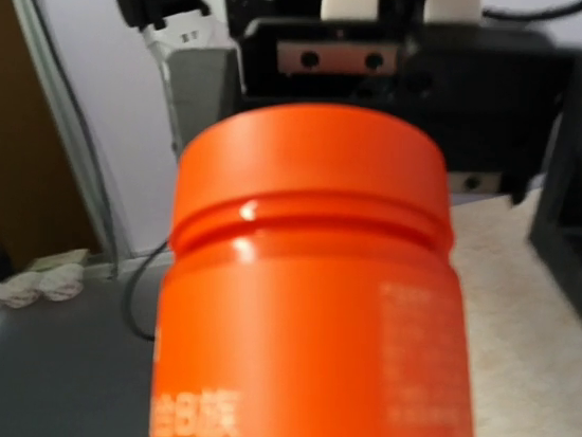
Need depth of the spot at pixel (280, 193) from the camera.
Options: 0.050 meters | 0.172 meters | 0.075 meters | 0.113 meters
0.075 meters
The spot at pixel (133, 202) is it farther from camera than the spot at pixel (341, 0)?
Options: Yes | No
Yes
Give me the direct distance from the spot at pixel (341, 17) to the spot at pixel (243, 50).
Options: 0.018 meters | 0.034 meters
0.034 meters
